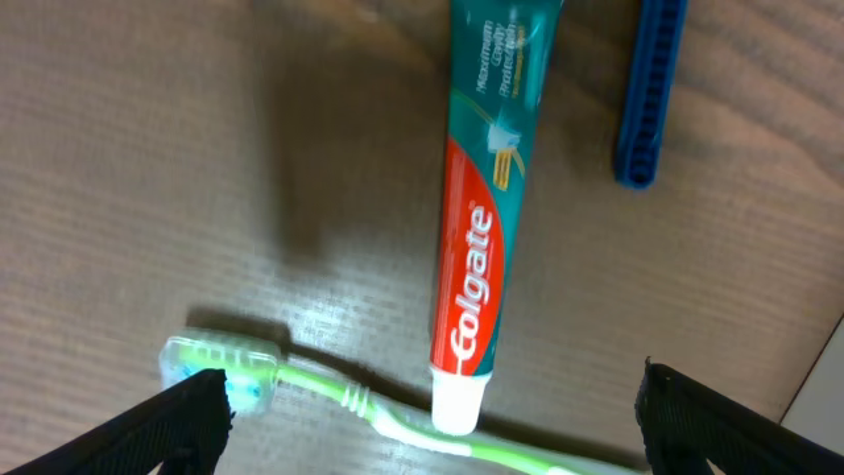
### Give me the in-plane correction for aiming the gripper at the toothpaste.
Right: 23 millimetres / up: 72 millimetres.

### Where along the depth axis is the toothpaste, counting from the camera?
About 123 millimetres.

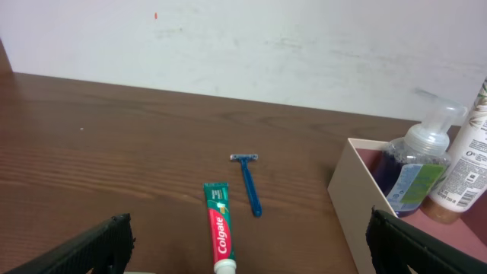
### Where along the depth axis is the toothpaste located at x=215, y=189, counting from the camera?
About 325 millimetres.

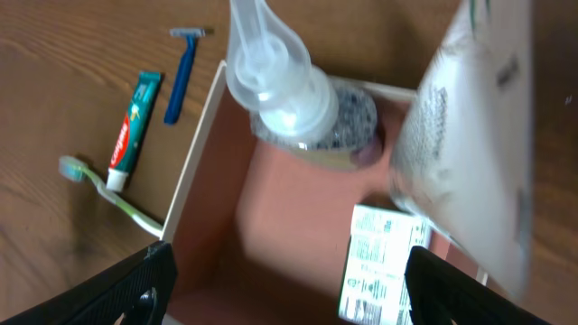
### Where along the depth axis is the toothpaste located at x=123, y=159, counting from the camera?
About 328 millimetres.

